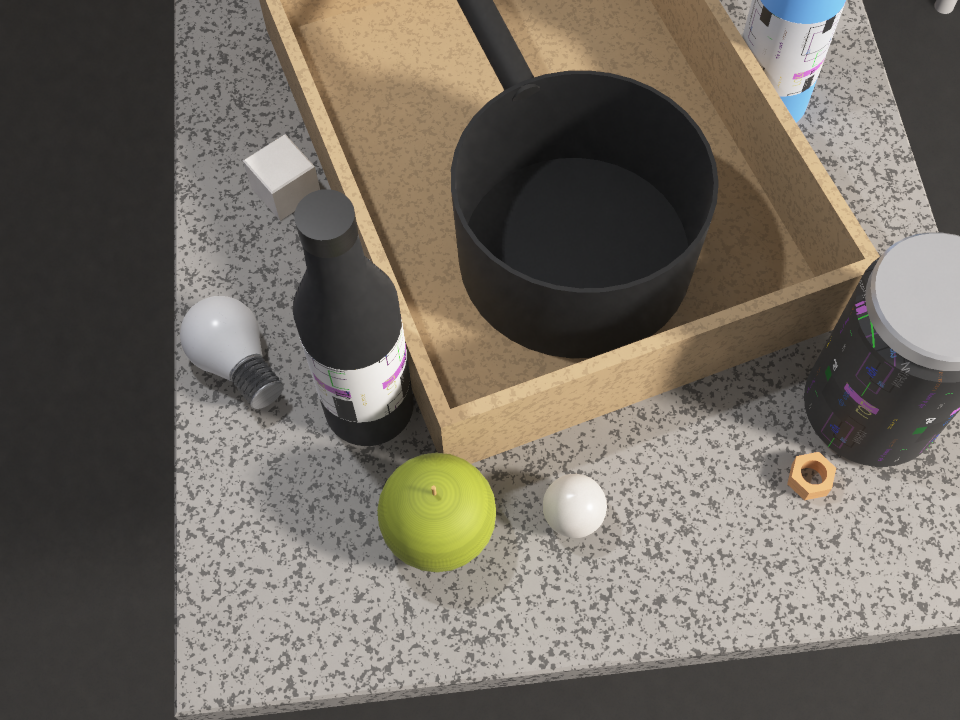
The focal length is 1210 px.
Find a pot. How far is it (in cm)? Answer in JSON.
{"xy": [576, 202], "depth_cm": 86.6}
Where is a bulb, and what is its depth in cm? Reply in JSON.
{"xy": [230, 347], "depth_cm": 77.7}
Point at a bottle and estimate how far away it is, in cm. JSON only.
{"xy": [350, 326], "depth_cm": 65.6}
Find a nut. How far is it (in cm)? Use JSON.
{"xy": [817, 465], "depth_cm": 77.4}
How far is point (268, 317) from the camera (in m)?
0.84
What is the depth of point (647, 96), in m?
0.80
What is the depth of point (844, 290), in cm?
77.0
